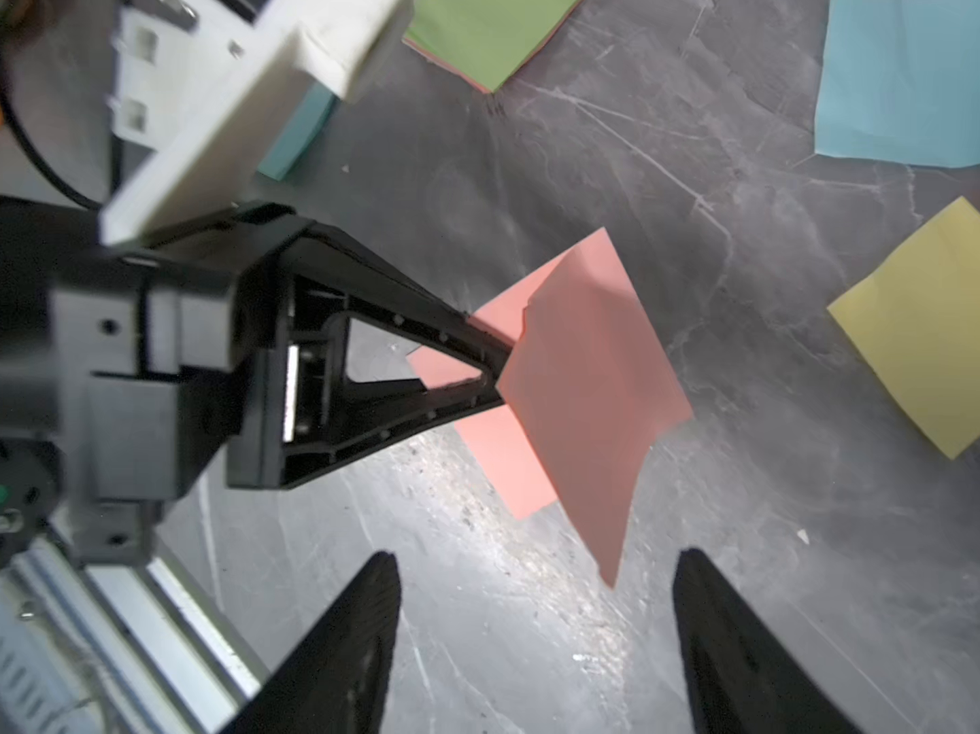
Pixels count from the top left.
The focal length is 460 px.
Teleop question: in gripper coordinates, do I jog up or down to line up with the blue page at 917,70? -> Up.
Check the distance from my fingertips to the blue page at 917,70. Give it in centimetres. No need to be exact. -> ~26 cm.
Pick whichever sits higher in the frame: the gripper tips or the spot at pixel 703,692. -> The gripper tips.
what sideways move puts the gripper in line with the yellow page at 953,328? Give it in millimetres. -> Right: 181 mm.
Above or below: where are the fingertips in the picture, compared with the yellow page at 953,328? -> Below.
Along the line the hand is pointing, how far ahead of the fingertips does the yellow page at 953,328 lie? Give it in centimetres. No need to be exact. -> ~11 cm.
